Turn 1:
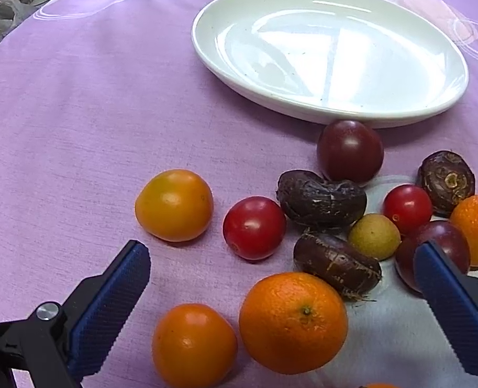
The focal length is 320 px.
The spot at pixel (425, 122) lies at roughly 22.6cm from the camera.
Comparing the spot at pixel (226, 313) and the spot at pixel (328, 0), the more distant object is the spot at pixel (328, 0).
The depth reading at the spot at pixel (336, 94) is 23.4cm.
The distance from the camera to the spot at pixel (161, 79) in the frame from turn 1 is 25.4cm.
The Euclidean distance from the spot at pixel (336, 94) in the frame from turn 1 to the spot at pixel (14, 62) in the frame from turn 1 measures 34.3cm.
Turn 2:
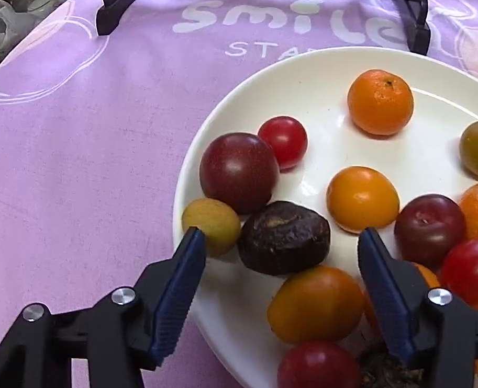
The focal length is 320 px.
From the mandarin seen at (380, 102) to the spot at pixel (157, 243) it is 15.7cm.
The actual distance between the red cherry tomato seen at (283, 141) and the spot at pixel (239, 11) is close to 19.9cm.
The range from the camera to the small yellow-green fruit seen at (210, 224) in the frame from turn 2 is 13.8cm.
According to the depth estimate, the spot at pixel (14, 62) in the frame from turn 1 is 27.6cm from the camera.
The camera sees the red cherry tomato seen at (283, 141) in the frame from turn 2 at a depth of 17.5cm.
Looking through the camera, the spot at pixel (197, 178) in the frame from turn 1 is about 16.4cm away.
